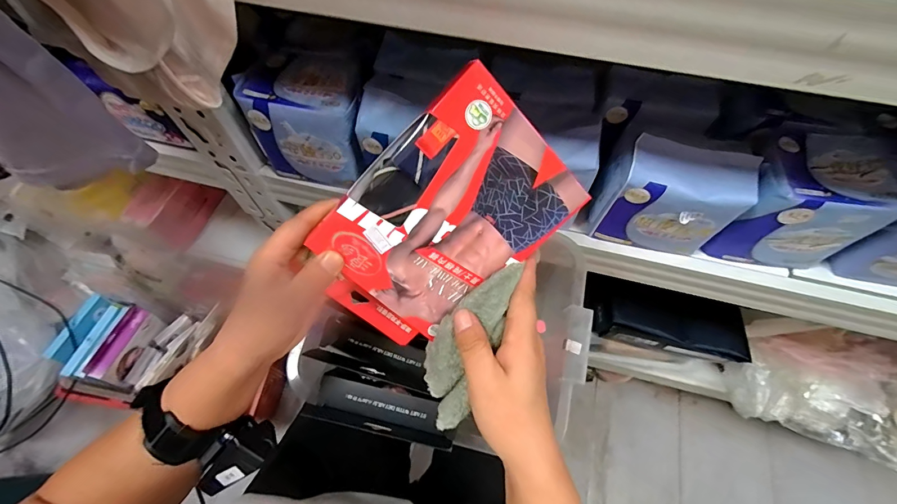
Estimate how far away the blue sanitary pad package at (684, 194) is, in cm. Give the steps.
Edges: (605, 173), (756, 202)
Real span ≈ 16.6 cm
Span in pixels = √((756 - 605)² + (202 - 173)²) = 154 px
Focal length ≈ 390 px
Depth = focal length · real span / span in pixels = 390 · 16.6 / 154 = 42.0 cm
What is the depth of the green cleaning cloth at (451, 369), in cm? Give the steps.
Edges: (512, 262), (438, 430)
Real span ≈ 14.3 cm
Span in pixels = √((512 - 438)² + (430 - 262)²) = 184 px
Depth = focal length · real span / span in pixels = 390 · 14.3 / 184 = 30.3 cm
